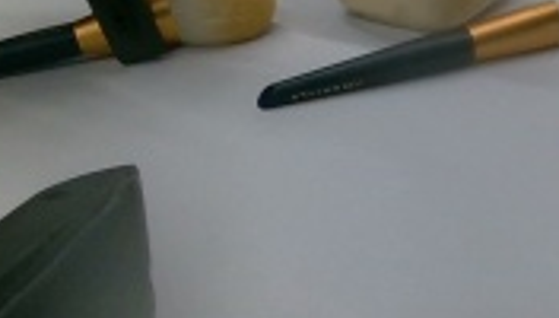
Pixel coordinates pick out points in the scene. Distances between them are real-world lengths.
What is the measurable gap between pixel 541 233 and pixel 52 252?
171 mm

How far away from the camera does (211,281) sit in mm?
218

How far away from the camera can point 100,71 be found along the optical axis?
357mm

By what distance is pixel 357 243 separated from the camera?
221 millimetres

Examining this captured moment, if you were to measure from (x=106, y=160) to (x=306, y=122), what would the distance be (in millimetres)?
78

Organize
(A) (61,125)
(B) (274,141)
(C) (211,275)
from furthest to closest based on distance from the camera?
(A) (61,125) > (B) (274,141) > (C) (211,275)

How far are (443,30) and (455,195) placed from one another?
132mm

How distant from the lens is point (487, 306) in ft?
0.617

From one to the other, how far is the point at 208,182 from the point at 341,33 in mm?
133

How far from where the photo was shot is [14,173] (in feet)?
0.942

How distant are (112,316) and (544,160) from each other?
0.195m

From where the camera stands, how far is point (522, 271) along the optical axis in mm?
197

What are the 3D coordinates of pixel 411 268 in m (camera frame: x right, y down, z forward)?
(0.040, 0.033, 0.206)

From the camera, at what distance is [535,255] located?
20.1cm

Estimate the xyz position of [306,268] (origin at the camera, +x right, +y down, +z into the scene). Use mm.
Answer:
(9, 33, 215)

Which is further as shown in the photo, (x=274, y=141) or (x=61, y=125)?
(x=61, y=125)

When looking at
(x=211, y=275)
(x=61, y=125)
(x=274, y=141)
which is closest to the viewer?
(x=211, y=275)

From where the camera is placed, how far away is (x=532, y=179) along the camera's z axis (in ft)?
0.761

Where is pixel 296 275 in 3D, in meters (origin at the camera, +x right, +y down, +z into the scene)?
(0.006, 0.035, 0.213)

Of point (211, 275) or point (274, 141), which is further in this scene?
point (274, 141)

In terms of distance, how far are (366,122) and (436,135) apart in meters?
0.030

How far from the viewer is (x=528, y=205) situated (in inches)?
8.68
